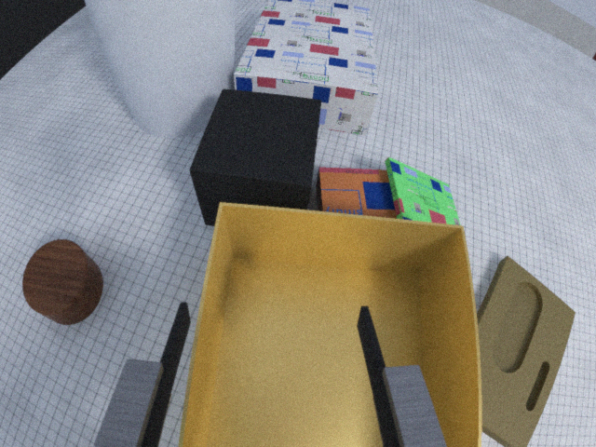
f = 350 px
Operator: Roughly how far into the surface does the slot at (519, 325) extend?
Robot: 6 mm
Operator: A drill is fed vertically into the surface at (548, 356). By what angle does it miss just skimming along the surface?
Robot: 89 degrees
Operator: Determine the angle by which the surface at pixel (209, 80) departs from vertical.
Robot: 4 degrees
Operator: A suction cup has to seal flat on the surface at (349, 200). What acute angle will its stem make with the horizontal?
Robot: 90 degrees
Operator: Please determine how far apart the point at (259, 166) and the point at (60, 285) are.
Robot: 166 mm
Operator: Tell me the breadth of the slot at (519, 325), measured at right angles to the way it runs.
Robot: 34 mm
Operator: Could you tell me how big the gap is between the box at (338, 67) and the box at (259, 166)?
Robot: 42 mm
